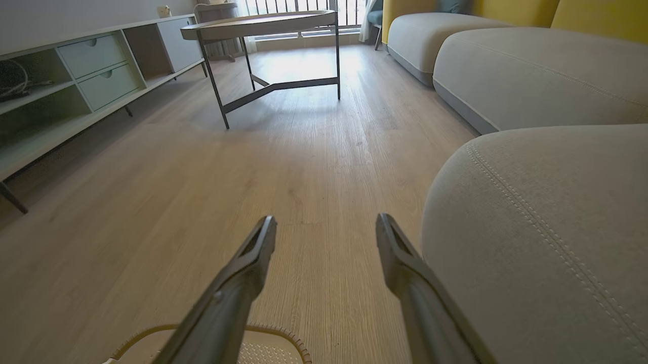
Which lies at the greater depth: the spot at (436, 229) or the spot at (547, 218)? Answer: The spot at (436, 229).
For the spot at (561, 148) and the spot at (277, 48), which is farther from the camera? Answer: The spot at (277, 48).
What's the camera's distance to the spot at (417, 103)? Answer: 137.6 cm.
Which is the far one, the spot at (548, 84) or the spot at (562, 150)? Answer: The spot at (548, 84).
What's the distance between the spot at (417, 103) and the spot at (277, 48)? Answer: 239.7 cm.
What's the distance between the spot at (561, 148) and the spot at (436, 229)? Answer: 19.5 cm.
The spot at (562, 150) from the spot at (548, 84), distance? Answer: 53.0 cm.
